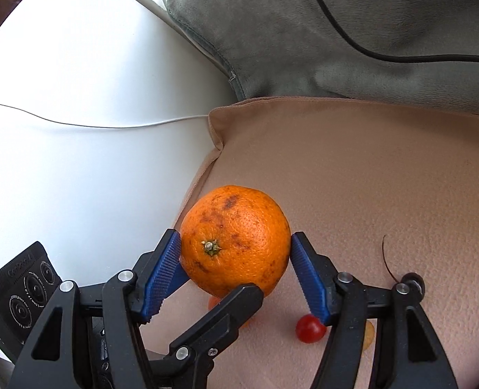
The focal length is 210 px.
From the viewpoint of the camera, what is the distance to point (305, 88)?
0.705ft

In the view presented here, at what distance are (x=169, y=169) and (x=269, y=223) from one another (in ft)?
0.669

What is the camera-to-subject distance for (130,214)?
25.3 cm

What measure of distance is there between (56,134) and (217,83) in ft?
0.754

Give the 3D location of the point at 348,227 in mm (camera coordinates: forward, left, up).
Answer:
(158, -89, -28)

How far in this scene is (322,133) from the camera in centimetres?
20.3

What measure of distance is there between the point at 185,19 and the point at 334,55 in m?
0.170

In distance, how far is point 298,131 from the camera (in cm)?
22.5

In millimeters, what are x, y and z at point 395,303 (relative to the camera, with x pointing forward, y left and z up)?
(57, -60, -43)

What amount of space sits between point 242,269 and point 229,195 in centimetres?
4.1

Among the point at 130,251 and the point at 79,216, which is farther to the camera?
the point at 130,251

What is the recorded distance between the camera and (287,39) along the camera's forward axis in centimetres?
16.4

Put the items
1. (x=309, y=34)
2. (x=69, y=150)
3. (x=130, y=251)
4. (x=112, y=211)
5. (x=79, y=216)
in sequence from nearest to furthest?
1. (x=309, y=34)
2. (x=69, y=150)
3. (x=79, y=216)
4. (x=112, y=211)
5. (x=130, y=251)

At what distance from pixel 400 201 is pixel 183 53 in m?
0.298

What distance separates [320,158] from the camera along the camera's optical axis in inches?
7.76

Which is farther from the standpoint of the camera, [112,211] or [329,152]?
[112,211]

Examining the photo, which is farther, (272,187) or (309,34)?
(272,187)

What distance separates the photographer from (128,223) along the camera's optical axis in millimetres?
253

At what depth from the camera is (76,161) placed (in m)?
0.189

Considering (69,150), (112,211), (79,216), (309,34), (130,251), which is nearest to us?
(309,34)

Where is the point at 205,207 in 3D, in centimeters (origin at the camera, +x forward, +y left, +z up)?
(11.9, 1.9, -0.8)

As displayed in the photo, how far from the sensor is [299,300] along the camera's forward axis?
0.160m

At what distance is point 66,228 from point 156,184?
136 millimetres
